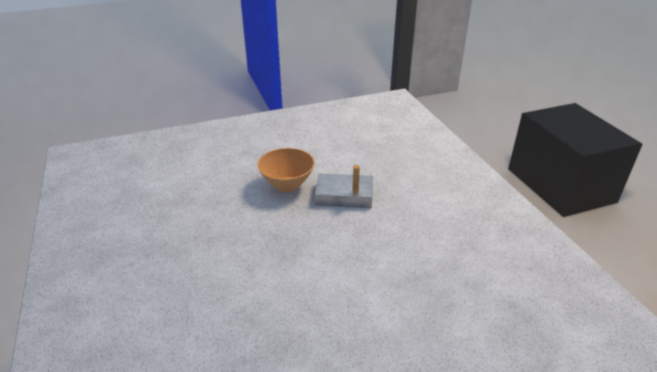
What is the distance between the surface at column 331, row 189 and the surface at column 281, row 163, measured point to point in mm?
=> Approximately 135 mm.
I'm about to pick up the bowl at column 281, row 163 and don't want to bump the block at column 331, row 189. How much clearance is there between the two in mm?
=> Approximately 18 mm.
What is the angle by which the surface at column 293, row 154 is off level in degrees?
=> Approximately 66 degrees.
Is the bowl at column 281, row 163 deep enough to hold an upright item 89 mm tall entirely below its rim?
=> No.
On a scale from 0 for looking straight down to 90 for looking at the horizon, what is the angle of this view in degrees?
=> Approximately 54 degrees.
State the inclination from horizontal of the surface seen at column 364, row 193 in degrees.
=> Approximately 2 degrees.
